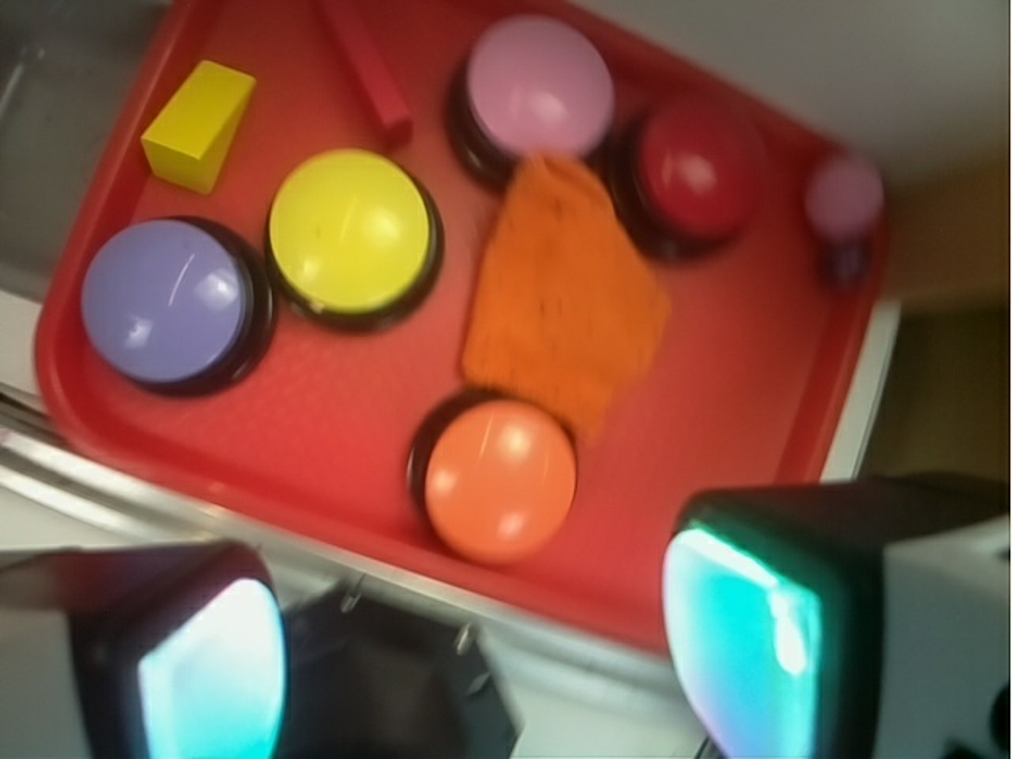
The estimated width of the block seen at column 187, row 141 is 35 millimetres.
The estimated depth of the block seen at column 187, row 141 from the camera is 236 millimetres.
